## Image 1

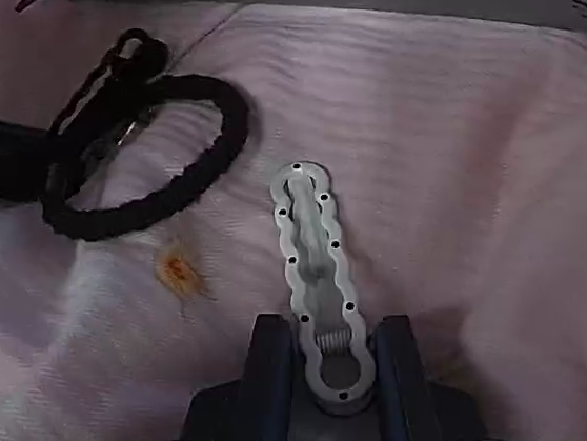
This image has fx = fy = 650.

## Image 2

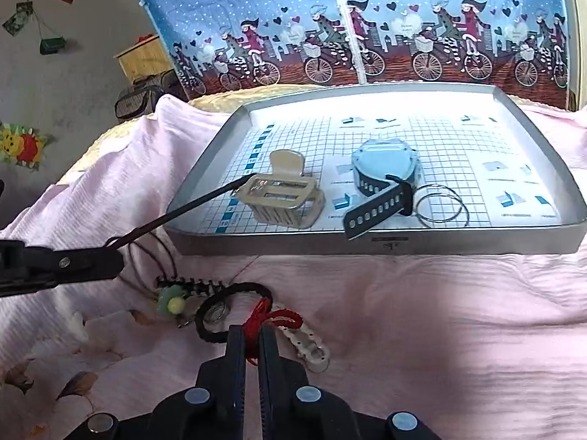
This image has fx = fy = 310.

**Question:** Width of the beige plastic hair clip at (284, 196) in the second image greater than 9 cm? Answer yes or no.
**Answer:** No

